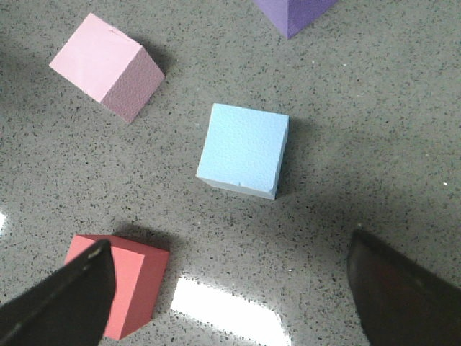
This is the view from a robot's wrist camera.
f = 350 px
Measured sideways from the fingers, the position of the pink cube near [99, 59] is 11.3 centimetres to the left.
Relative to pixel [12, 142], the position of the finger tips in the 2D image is lower.
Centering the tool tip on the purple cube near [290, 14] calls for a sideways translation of 4.9 centimetres to the right.
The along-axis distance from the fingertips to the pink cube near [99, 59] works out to 21.3 centimetres.
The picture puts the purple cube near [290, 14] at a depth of 30.7 centimetres.
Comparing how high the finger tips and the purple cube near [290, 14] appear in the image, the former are lower.
